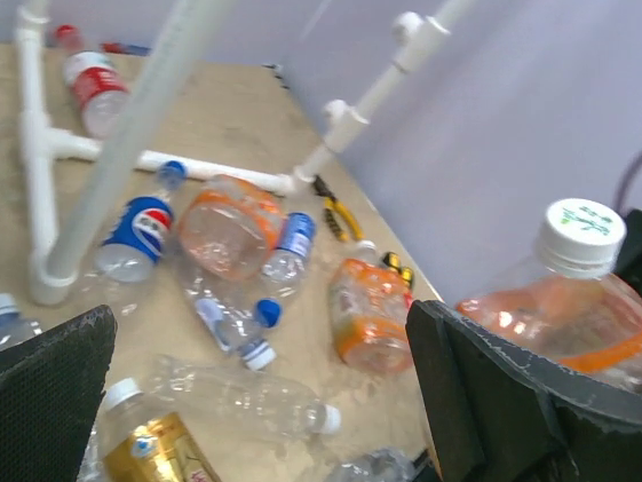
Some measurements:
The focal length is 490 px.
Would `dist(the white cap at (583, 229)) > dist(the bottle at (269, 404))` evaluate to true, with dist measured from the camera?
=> no
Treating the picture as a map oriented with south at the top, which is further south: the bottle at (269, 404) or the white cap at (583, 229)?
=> the white cap
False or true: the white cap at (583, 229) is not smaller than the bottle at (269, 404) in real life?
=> false
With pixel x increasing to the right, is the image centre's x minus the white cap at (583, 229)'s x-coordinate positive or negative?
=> negative
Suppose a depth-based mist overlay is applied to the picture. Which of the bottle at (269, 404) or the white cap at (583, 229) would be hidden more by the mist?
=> the bottle
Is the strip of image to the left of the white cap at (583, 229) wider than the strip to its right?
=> yes
